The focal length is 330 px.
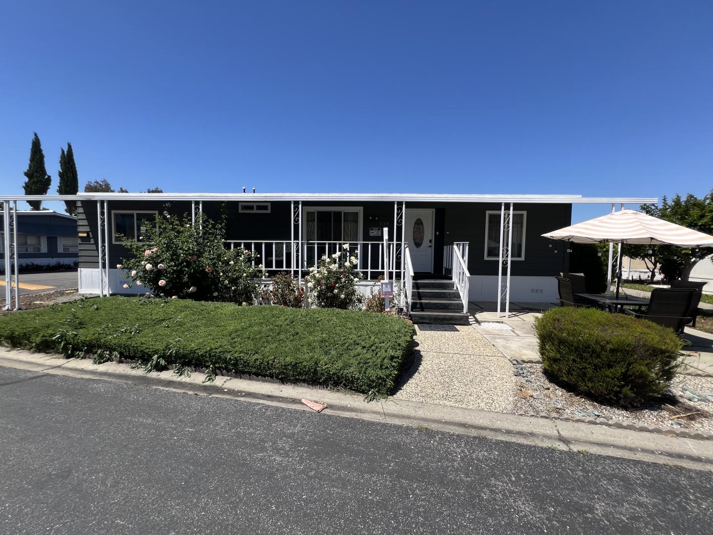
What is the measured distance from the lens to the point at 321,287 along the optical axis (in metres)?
6.87

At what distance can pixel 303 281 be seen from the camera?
27.0ft

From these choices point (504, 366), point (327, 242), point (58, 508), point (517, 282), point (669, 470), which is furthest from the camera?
point (517, 282)

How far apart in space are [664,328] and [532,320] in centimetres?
392

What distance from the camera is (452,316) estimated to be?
6.99 meters

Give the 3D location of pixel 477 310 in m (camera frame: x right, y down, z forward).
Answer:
(3.10, 1.10, 8.53)

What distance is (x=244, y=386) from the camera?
3.92m

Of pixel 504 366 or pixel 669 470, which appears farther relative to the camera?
pixel 504 366

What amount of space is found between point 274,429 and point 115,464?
117 cm

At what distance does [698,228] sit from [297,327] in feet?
36.6

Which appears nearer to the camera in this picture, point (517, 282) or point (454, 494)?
point (454, 494)

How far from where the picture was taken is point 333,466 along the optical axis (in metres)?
2.48

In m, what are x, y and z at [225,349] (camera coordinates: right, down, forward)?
(-1.69, 1.06, 4.27)

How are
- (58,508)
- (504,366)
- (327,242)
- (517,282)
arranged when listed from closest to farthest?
(58,508) → (504,366) → (327,242) → (517,282)

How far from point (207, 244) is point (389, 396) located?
5568 millimetres

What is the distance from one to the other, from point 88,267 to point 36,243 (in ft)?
63.0

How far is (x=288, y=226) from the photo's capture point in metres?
10.2

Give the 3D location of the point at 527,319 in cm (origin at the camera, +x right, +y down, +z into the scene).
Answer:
(395, 120, 770)

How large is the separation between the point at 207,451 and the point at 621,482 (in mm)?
3085

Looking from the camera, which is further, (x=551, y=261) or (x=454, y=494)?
(x=551, y=261)

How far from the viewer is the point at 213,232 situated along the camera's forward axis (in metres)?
8.08

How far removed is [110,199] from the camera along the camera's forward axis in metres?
8.76

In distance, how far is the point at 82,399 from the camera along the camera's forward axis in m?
3.60
